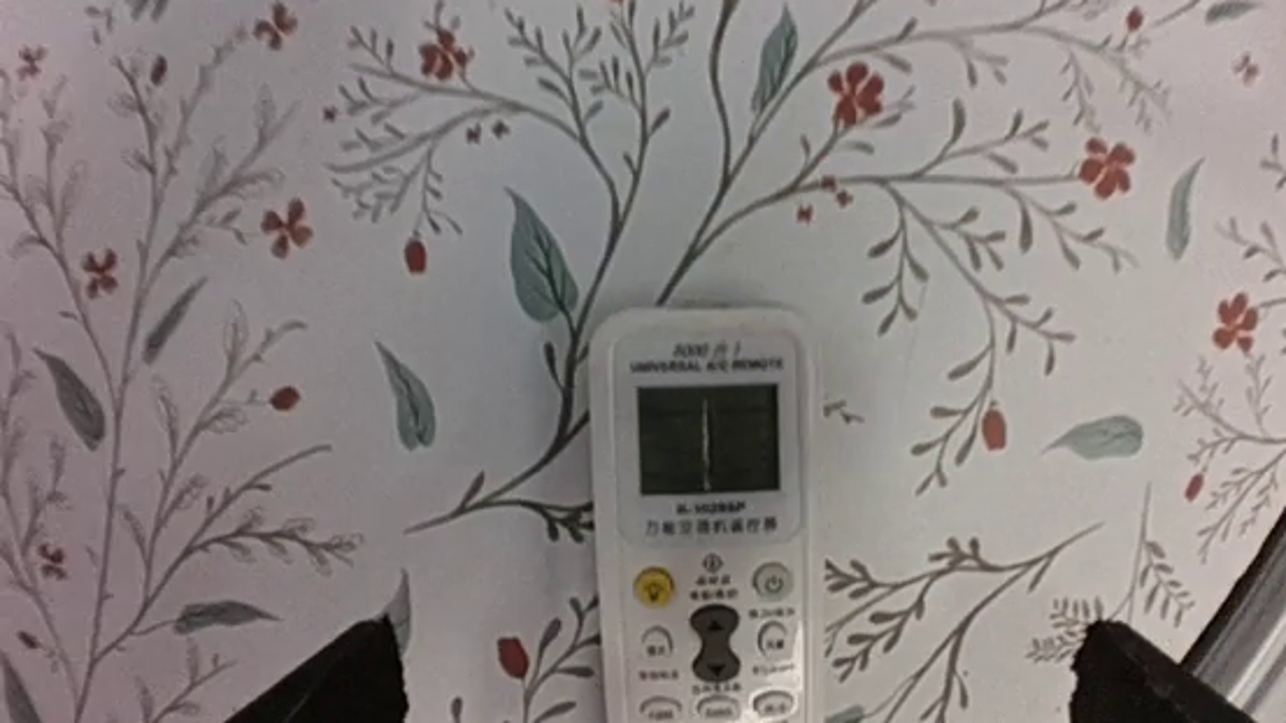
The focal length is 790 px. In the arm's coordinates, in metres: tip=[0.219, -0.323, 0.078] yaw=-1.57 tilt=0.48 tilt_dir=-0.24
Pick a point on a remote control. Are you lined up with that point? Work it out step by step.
Remote control: pixel (701, 391)
Where the gripper would land: (701, 528)
Gap right in the image ≈ 0.000 m
Gap up in the image ≈ 0.029 m
Image right, in the arm's axes = (cos(yaw), sin(yaw)) = (cos(-1.57), sin(-1.57)) = (0.001, -1.000)
Image up, in the arm's axes = (-sin(yaw), cos(yaw)) = (1.000, 0.001)
Move = gap right * image right + gap up * image up = 0.000 * (0.001, -1.000) + 0.029 * (1.000, 0.001) = (0.029, 0.000) m
New position = tip + move = (0.219, -0.323) + (0.029, 0.000) = (0.248, -0.323) m
Distance to move = sqrt(0.029^2 + 0.000^2) = 0.029 m
Lined up (within 0.02 m)? 0.029 >= 0.02, so no
